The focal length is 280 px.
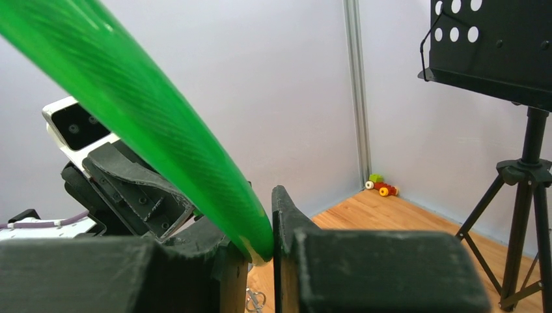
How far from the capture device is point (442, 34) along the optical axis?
1.565 ft

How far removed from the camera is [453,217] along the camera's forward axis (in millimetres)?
762

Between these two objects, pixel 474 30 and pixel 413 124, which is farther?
pixel 413 124

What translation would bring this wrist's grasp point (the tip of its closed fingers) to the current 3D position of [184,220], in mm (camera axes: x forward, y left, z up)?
(63, 61, -32)

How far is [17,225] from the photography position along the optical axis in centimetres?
41.2

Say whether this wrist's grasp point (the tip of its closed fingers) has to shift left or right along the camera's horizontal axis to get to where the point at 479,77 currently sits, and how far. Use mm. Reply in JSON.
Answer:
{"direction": "right", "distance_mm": 311}

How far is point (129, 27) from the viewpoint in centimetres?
60.2

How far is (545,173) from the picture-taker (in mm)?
380

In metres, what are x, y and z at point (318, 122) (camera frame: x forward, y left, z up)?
(0.890, -0.145, 0.104)

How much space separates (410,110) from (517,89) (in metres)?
0.448

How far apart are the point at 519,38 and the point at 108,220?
1.786 feet

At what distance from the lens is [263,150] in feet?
2.716

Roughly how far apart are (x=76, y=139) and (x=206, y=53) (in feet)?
1.626

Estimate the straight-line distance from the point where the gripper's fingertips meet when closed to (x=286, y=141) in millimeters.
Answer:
708

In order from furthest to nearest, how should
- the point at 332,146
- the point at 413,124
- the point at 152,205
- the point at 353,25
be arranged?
1. the point at 332,146
2. the point at 353,25
3. the point at 413,124
4. the point at 152,205

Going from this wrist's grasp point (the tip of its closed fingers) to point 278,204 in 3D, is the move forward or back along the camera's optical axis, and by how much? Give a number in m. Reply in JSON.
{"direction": "back", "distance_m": 0.042}

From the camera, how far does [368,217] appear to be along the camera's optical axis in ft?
2.757

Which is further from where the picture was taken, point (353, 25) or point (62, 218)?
point (353, 25)

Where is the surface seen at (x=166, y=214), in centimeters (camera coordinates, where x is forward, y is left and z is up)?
(23.6, 9.0, -5.0)

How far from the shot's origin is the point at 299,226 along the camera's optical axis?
8.7 cm

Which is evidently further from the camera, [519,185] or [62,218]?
[62,218]

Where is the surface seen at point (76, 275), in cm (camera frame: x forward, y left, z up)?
(3.1, 2.2, -1.4)

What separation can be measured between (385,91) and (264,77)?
0.367 m

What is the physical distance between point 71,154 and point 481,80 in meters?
0.518

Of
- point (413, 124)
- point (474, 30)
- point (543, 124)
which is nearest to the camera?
point (543, 124)

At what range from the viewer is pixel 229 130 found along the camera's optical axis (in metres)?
0.765

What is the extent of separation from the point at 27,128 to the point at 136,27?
0.310 metres
